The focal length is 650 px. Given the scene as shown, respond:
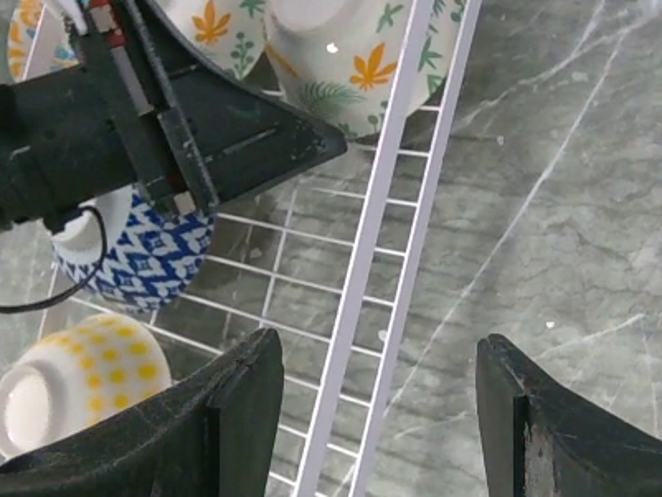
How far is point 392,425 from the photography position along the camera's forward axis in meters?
0.37

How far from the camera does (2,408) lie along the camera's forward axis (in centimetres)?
39.4

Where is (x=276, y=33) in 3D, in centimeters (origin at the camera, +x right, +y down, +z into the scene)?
(-2.7, -11.0, 34.1)

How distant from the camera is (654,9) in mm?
328

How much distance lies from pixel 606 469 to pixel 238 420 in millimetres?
62

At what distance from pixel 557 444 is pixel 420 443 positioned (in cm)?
29.0

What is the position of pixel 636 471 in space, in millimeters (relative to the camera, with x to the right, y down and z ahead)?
(33, 24, 66)

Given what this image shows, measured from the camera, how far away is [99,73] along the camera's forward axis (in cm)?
27.3

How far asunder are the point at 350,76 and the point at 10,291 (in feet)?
1.28

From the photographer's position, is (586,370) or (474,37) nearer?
(586,370)

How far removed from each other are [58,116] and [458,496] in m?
0.27

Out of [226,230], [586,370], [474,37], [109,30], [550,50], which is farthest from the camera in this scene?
[226,230]

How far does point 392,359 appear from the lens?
33.6 cm

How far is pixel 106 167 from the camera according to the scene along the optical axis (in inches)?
11.52

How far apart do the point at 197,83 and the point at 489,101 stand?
16.7 centimetres

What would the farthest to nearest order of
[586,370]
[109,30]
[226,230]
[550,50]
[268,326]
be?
1. [226,230]
2. [268,326]
3. [550,50]
4. [586,370]
5. [109,30]

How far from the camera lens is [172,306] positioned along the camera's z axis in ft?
1.54

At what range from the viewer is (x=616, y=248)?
0.32 meters

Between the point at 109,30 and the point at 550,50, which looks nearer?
the point at 109,30

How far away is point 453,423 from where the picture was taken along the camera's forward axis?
1.138 ft

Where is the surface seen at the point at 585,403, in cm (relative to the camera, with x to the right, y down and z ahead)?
(3.8, 2.3, 9.3)

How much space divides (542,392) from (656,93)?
0.915 feet

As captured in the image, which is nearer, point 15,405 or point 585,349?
point 585,349
